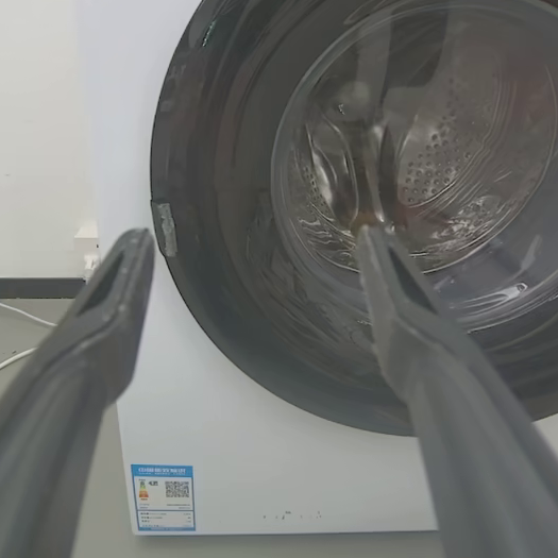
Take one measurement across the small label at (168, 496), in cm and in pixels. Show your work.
True size ≈ 6.9 cm
Edges: (135, 498), (193, 496)
Size in the image = √((193 - 135)² + (498 - 496)²) = 58 px
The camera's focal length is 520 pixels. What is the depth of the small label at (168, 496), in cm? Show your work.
Depth = focal length · true size / size in the image = 520 · 6.9 / 58 = 61.9 cm
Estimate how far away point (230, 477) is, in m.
0.598
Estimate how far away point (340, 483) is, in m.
0.607
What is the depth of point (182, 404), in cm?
55.2
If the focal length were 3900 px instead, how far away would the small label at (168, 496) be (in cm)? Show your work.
Depth = focal length · true size / size in the image = 3900 · 6.9 / 58 = 464.0 cm
